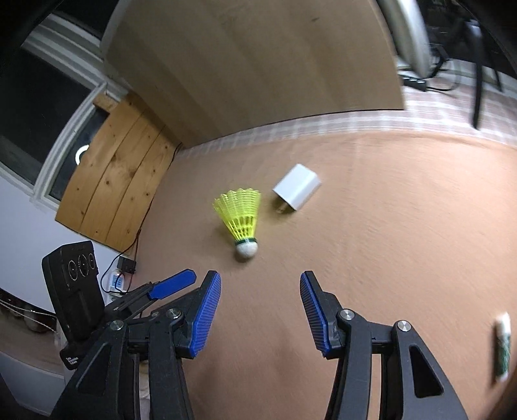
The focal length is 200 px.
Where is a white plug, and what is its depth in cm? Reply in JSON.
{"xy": [297, 187], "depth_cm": 22.2}
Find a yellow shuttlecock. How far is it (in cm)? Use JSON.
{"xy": [237, 207], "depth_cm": 24.4}
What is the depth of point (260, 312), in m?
0.212
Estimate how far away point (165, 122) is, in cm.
46.5
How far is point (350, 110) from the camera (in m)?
0.246
